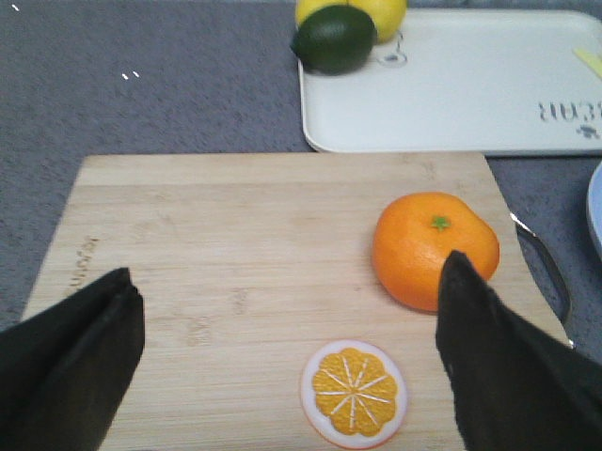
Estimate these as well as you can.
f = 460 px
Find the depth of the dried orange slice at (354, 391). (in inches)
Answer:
10.0 in.
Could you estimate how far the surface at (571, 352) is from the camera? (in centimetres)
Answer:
7.6 cm.
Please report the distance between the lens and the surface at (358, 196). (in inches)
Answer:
14.0 in.
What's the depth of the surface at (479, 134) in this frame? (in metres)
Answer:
0.432 m.
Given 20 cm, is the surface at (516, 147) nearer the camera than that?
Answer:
No.
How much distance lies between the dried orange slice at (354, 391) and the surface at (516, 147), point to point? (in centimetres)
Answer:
26.4 cm.
